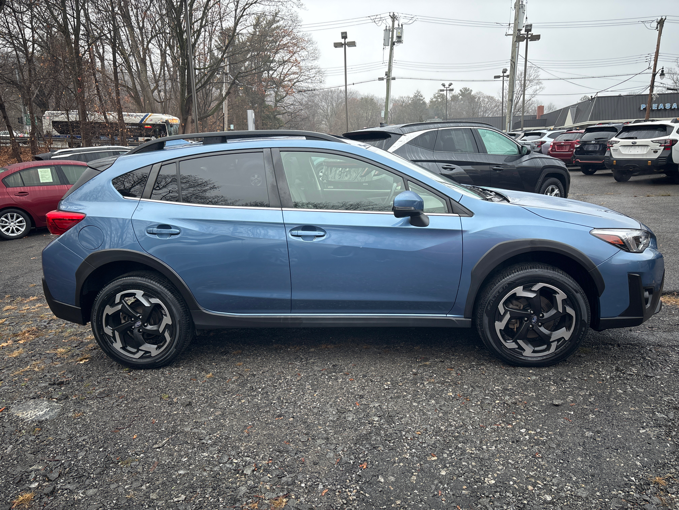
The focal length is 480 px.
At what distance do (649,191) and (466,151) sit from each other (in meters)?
8.25

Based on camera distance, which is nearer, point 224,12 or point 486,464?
point 486,464

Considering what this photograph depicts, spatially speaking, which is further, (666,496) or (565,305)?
(565,305)

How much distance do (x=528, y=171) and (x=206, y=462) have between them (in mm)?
7488

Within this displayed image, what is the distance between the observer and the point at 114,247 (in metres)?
3.42

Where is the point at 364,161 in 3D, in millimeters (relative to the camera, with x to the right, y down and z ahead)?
(184, -679, 3494)

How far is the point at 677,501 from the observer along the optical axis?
2137mm

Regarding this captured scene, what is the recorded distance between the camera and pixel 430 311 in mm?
3420

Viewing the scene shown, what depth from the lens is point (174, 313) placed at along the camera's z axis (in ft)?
11.4

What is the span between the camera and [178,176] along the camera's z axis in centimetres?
354

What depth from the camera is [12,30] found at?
21.2m

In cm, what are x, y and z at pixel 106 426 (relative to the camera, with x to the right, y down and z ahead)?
(-140, 103, 289)

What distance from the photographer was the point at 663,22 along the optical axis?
3603cm

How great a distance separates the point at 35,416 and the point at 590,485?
319cm

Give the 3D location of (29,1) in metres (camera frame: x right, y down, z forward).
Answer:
(-12.91, -10.54, 20.00)

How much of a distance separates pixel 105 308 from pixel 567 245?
3.28 m

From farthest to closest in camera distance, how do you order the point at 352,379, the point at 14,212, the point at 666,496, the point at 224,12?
the point at 224,12
the point at 14,212
the point at 352,379
the point at 666,496

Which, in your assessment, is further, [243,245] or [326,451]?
[243,245]

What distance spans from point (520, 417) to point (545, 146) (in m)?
23.3

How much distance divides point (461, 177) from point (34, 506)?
670cm

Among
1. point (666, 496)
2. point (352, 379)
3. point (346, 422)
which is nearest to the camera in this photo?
point (666, 496)

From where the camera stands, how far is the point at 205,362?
3707 millimetres

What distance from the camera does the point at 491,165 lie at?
26.2 feet
